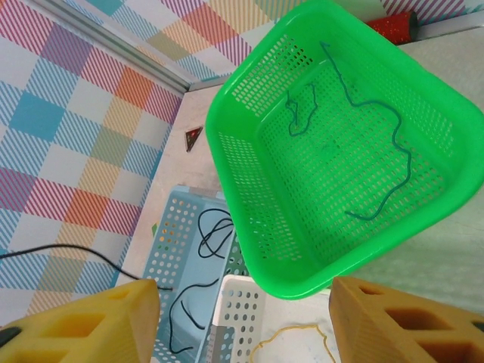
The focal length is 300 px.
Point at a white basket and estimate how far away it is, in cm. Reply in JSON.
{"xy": [249, 315], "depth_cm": 40.9}
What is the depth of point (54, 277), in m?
0.735
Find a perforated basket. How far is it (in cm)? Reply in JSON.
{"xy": [303, 122], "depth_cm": 48.5}
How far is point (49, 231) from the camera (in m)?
0.717
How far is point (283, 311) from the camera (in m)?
0.403
